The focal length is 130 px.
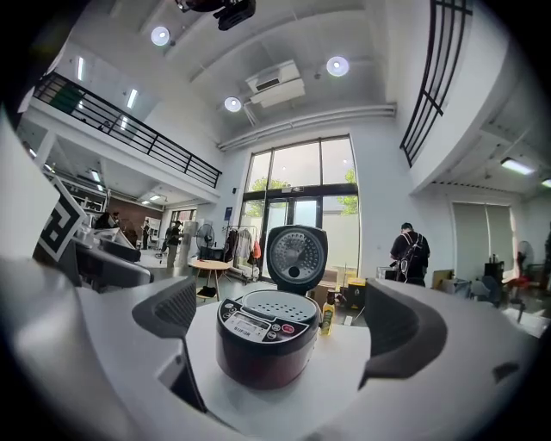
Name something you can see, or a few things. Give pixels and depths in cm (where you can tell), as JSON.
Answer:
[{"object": "cooker", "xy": [264, 344]}, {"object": "bottle", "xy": [327, 318], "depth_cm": 44.7}]

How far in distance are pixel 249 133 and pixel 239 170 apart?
136.4 cm

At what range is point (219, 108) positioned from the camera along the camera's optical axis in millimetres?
3829

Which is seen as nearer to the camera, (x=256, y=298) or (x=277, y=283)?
(x=256, y=298)

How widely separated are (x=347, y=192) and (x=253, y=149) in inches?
143.40

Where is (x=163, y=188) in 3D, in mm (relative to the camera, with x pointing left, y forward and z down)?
(4045, 3723, -1044)

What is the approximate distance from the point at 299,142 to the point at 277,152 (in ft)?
2.750

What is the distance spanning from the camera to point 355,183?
293.8 cm

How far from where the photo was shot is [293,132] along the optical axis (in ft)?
12.416

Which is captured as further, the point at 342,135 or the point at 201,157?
the point at 201,157

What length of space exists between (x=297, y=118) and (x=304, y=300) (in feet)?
14.454

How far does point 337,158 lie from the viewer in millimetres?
3294

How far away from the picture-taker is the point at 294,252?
1.742 feet

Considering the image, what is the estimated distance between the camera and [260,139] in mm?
4212

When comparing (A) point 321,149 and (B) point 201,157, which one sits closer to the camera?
(A) point 321,149

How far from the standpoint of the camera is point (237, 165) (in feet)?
15.033

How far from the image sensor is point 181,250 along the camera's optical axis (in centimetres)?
412.9

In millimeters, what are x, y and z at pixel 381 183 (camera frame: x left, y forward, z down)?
(-2381, 2404, -754)
